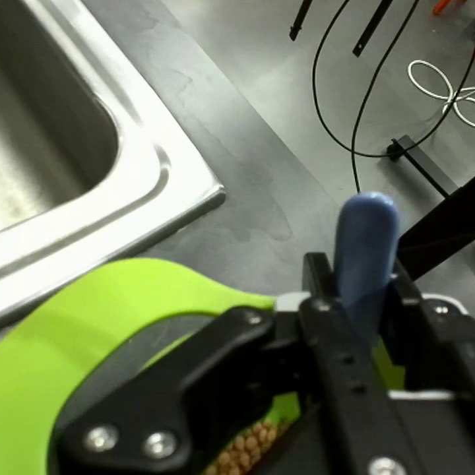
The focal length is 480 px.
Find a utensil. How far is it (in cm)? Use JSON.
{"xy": [367, 231], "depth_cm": 14.2}
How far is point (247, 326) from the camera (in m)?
0.115
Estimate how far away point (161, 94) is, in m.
0.323
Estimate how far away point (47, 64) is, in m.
0.337
